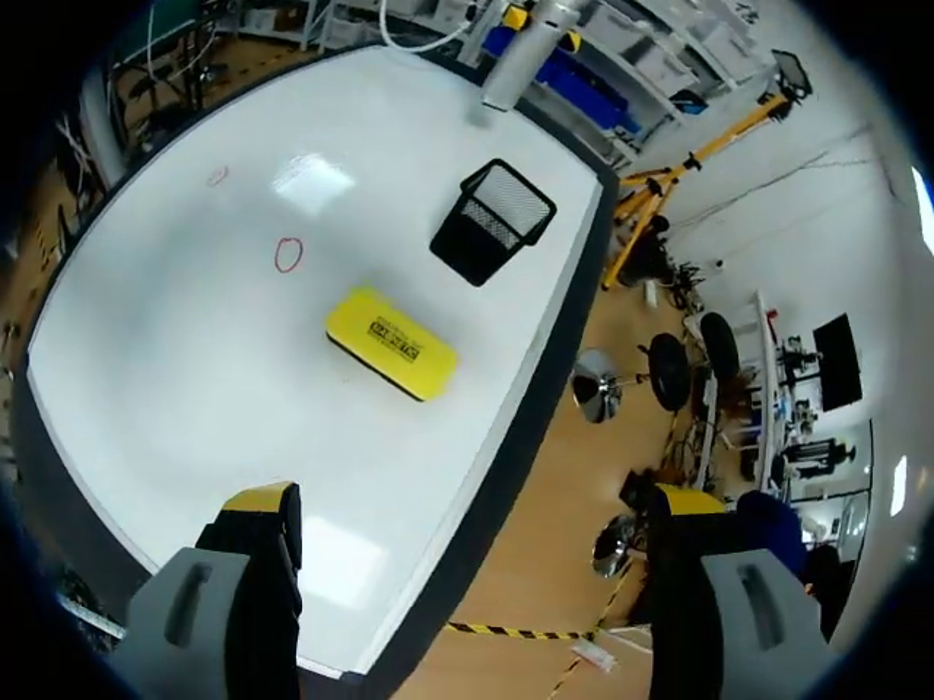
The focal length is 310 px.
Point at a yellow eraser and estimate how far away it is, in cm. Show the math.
Location: (374, 331)
Edge pixels: (373, 369), (410, 320)
Size in the image = sqrt((410 - 373)**2 + (369 - 320)**2) = 61 px
Real size ~ 5.1 cm
Distance from the camera = focal length * real size / size in the image = 310 * 5.1 / 61 = 25.9 cm
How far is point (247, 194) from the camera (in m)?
0.228
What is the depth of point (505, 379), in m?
0.311
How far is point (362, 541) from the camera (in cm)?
21.7
